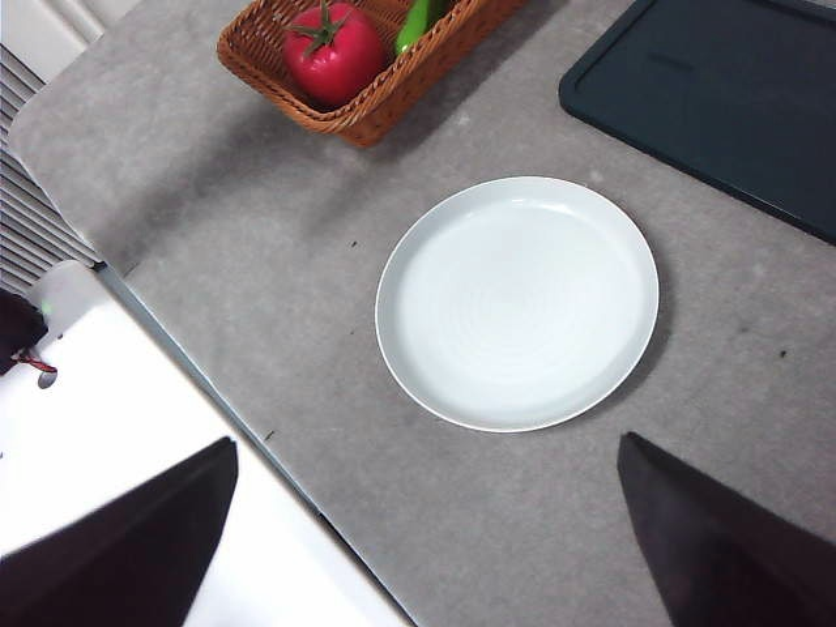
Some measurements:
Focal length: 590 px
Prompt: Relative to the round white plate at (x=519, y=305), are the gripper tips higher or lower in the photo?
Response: lower

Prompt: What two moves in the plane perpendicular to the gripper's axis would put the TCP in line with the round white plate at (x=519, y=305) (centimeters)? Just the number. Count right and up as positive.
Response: 6.1, -6.7

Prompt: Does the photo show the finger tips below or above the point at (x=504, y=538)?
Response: above

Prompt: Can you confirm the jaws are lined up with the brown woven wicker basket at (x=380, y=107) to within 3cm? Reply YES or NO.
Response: NO

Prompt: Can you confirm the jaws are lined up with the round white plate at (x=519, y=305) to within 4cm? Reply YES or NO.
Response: NO

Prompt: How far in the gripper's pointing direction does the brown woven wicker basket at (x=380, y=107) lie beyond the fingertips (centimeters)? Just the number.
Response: 39.1

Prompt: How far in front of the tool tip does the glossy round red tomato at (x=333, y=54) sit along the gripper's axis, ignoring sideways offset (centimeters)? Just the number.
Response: 41.6

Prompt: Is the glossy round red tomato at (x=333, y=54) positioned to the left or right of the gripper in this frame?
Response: left

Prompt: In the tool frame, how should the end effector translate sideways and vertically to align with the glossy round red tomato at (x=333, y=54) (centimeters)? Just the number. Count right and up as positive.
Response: -7.6, 9.3

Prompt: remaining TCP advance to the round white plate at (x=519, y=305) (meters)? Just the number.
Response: 0.267

